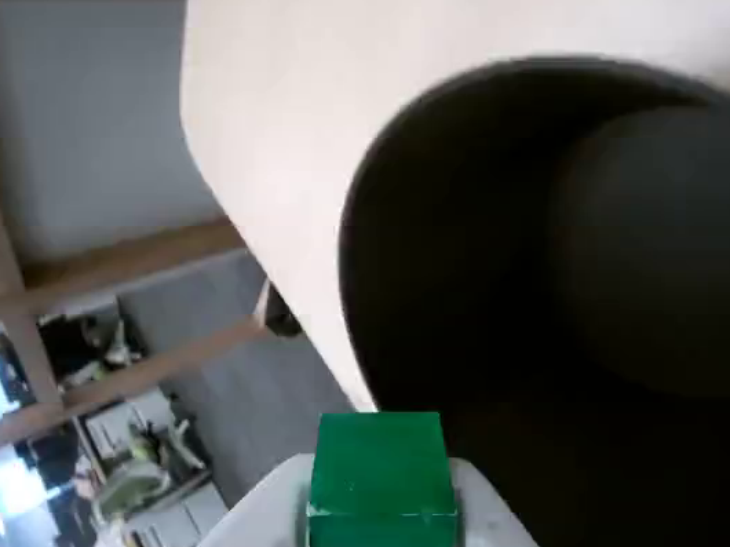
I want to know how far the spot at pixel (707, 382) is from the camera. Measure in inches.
It's roughly 7.1 inches from the lens.

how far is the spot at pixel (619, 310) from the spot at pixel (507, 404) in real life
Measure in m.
About 0.056 metres apart.

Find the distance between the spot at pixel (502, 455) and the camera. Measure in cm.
Around 18.2 centimetres.

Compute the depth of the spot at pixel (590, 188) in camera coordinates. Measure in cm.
19.1 centimetres or so.

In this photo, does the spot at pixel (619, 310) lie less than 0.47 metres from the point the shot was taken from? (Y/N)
Y

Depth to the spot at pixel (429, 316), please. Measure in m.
I'd estimate 0.198 metres.

